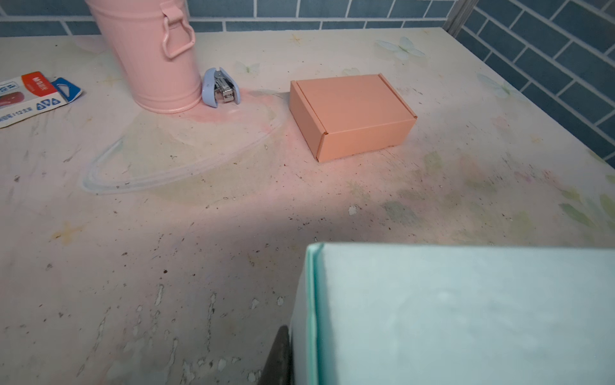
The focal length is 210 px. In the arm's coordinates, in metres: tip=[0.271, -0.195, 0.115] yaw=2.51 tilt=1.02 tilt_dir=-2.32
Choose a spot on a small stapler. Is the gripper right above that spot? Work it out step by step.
Small stapler: pixel (218, 83)
Going straight down, the gripper lands at: (274, 344)
Gap right in the image ≈ -0.096 m
Gap up in the image ≈ 0.299 m
Image right, in the arm's axes = (cos(yaw), sin(yaw)) = (cos(2.51), sin(2.51)) = (-0.807, 0.590)
Image up, in the arm's axes = (-sin(yaw), cos(yaw)) = (-0.590, -0.807)
Move = gap right × image right + gap up × image up = -0.096 × (-0.807, 0.590) + 0.299 × (-0.590, -0.807) = (-0.099, -0.298) m
Goal = tip + move = (0.271, -0.195) + (-0.099, -0.298) = (0.172, -0.493) m
Length of the move = √((-0.099)² + (-0.298)²) = 0.314 m
Lined up (within 0.02 m)? 0.314 ≥ 0.02, so no
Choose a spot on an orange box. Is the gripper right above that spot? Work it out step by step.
Orange box: pixel (353, 116)
Going straight down, the gripper lands at: (274, 344)
Gap right in the image ≈ 0.087 m
Gap up in the image ≈ 0.236 m
Image right, in the arm's axes = (cos(yaw), sin(yaw)) = (cos(2.51), sin(2.51)) = (-0.807, 0.590)
Image up, in the arm's axes = (-sin(yaw), cos(yaw)) = (-0.590, -0.807)
Move = gap right × image right + gap up × image up = 0.087 × (-0.807, 0.590) + 0.236 × (-0.590, -0.807) = (-0.209, -0.139) m
Goal = tip + move = (0.271, -0.195) + (-0.209, -0.139) = (0.062, -0.334) m
Length of the move = √((-0.209)² + (-0.139)²) = 0.251 m
Lined up (within 0.02 m)? 0.251 ≥ 0.02, so no
